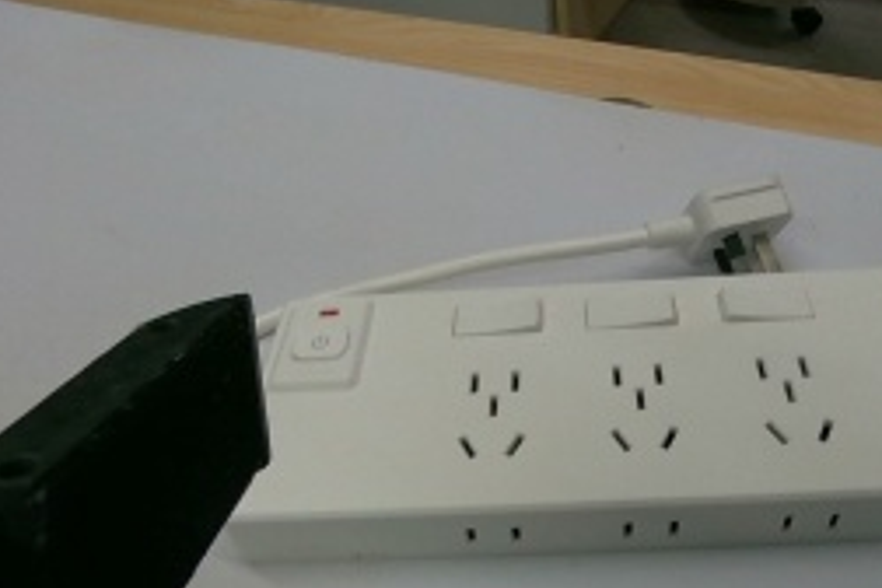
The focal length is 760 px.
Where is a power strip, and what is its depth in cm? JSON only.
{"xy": [722, 411], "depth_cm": 22.0}
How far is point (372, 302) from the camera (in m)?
0.26
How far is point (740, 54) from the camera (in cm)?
169.9
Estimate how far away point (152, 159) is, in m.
0.39
